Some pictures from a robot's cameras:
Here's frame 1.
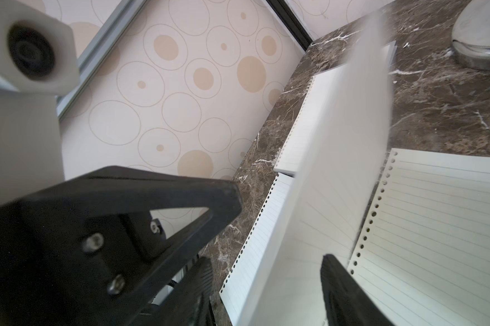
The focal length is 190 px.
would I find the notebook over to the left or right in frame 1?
right
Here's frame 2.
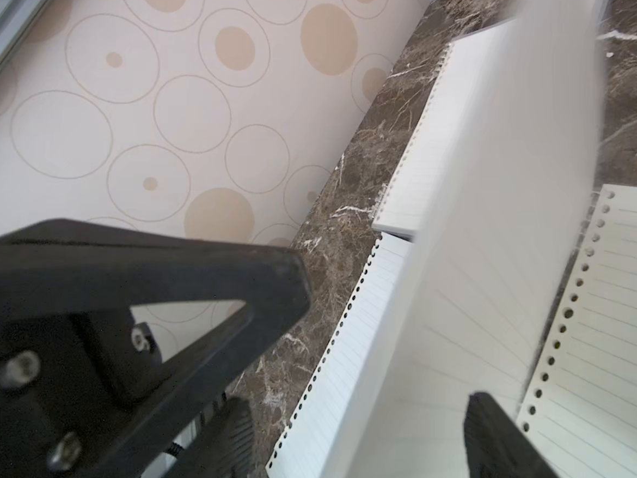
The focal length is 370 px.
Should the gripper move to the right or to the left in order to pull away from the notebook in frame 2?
left
